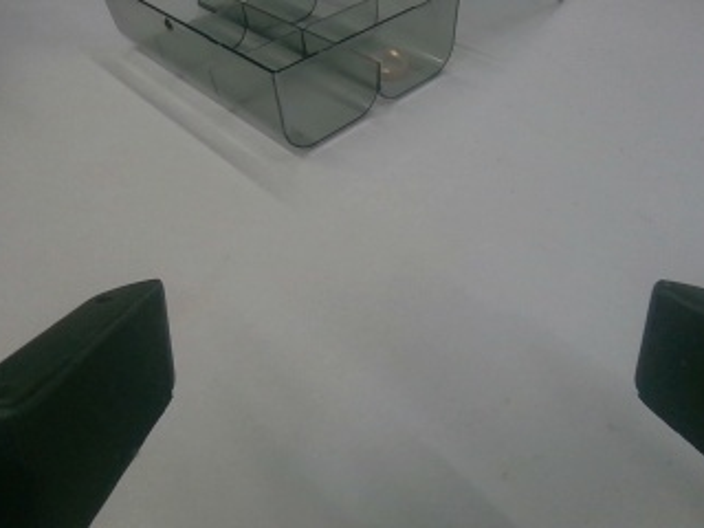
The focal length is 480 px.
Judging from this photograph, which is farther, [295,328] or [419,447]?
[295,328]

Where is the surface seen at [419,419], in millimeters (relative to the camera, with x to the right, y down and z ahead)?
(20, 47, 145)

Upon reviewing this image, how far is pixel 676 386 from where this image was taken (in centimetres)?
7.9

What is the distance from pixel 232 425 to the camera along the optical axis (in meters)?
0.146

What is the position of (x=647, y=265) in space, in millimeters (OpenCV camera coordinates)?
(112, 0, 181)

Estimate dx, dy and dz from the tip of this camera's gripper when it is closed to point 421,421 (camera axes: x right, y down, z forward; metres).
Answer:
(0.013, 0.041, 0.032)

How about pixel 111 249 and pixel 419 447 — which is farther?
pixel 111 249

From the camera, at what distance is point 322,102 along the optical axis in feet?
0.730

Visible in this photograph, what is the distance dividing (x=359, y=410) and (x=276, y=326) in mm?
43

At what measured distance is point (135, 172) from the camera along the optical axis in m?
0.231

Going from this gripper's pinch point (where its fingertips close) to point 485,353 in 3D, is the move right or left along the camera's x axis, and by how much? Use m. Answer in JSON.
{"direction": "right", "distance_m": 0.036}

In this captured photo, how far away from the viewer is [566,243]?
0.623 feet

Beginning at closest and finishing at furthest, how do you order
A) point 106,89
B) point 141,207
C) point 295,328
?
point 295,328 → point 141,207 → point 106,89

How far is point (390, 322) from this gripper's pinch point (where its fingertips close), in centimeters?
5.8

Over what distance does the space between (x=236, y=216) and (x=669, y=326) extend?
167mm

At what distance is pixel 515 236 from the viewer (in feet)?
0.634

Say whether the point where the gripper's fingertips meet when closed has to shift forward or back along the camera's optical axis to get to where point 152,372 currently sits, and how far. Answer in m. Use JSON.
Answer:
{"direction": "back", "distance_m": 0.033}

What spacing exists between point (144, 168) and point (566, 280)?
0.197 metres

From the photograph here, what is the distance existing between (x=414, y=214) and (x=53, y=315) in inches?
5.74

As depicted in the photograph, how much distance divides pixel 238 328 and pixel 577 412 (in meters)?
0.113

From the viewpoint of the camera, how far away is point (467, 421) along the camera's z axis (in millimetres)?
144

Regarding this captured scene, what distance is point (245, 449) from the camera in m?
0.141

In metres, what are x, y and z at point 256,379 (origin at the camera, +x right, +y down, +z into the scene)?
(-0.031, 0.038, 0.156)

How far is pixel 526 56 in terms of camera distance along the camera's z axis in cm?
28.9

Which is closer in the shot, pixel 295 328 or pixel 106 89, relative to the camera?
pixel 295 328

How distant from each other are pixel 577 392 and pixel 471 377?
3.2 centimetres

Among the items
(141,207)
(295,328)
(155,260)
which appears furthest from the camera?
(141,207)
